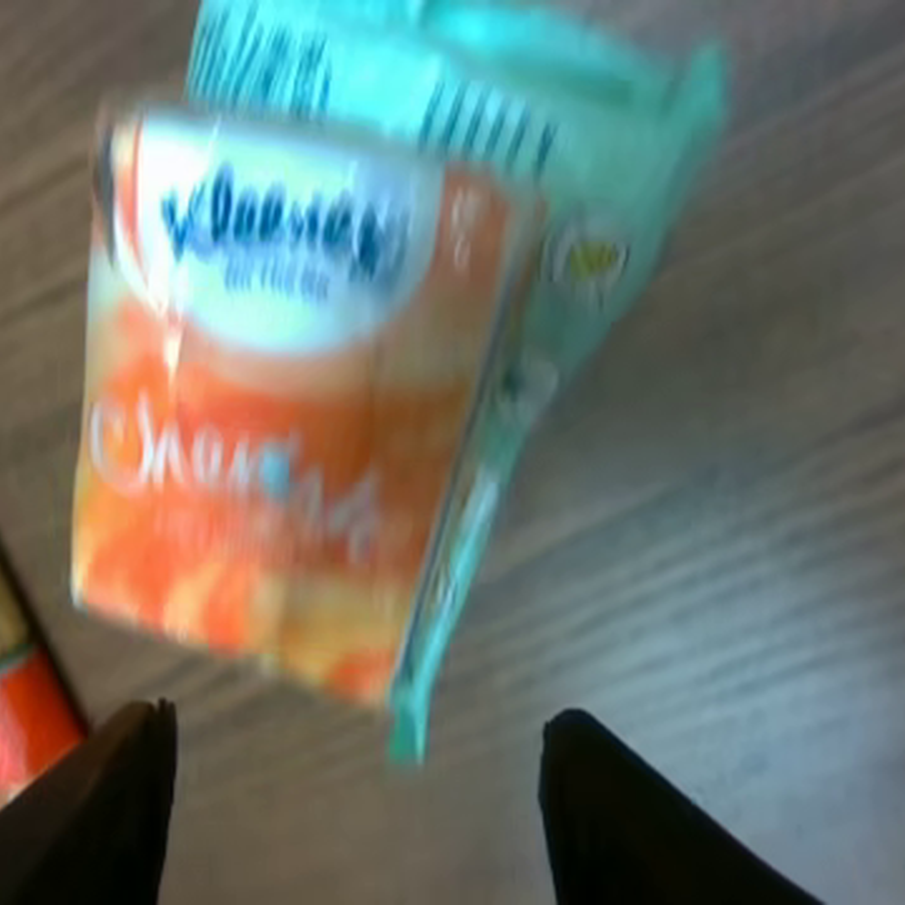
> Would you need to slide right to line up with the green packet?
Yes
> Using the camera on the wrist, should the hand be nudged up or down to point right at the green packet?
Up
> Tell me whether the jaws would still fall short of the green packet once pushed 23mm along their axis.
Yes
